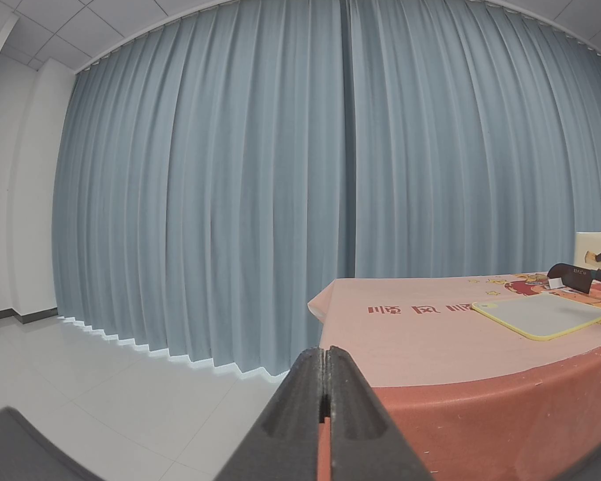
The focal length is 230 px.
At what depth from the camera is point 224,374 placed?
1.290m

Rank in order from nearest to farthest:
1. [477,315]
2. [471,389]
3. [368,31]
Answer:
[471,389]
[477,315]
[368,31]

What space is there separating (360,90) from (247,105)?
27.09 inches

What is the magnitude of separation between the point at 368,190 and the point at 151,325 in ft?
5.577

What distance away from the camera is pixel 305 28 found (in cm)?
121.9

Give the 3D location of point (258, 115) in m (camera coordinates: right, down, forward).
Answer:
(-0.270, -0.769, 1.310)

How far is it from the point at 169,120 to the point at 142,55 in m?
0.927

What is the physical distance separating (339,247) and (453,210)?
688 mm

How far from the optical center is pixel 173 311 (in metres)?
1.414

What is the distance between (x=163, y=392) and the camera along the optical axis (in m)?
1.028

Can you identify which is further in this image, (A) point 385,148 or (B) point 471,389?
(A) point 385,148

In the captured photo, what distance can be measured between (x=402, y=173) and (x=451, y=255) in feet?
1.788

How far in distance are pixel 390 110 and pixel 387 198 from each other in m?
0.516

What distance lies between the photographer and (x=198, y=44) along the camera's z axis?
1379mm

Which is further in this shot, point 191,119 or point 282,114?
point 191,119

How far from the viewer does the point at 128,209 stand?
4.793 feet

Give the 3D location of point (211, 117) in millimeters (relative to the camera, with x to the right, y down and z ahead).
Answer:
(-588, -799, 1348)

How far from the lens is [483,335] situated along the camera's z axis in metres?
0.268

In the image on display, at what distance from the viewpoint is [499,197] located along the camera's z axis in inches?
42.58

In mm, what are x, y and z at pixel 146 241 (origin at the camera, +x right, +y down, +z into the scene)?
(-1070, 15, 1442)

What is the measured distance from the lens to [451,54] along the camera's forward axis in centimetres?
109.1

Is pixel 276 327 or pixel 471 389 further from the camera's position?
pixel 276 327

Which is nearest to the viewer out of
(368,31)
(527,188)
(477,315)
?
(477,315)
